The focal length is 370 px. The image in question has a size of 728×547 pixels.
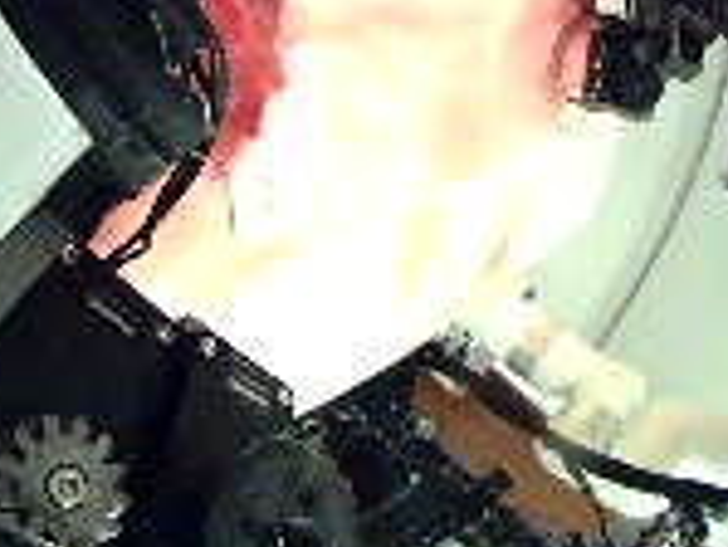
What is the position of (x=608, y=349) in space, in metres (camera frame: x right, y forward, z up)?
(0.957, 1.376, -0.358)

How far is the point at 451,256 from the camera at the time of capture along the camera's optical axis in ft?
1.365

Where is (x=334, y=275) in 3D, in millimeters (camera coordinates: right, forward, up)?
(-24, 311, -3)

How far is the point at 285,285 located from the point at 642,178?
46.16 inches

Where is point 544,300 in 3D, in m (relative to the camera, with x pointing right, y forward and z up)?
(0.748, 1.525, -0.145)

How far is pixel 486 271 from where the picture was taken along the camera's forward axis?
0.507m

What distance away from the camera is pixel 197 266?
22.4cm

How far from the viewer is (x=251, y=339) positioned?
0.995 ft

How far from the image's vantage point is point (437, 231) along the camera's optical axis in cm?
36.6

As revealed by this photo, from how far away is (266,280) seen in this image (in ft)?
0.879

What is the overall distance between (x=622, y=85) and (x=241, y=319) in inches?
12.98

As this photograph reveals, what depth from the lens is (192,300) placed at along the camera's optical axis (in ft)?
0.789

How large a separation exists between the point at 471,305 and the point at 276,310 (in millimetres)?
337

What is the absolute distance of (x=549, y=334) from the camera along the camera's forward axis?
0.529 m

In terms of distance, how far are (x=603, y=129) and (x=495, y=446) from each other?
1533mm

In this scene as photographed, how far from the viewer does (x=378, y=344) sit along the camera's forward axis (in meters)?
0.442

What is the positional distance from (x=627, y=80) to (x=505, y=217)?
0.807ft
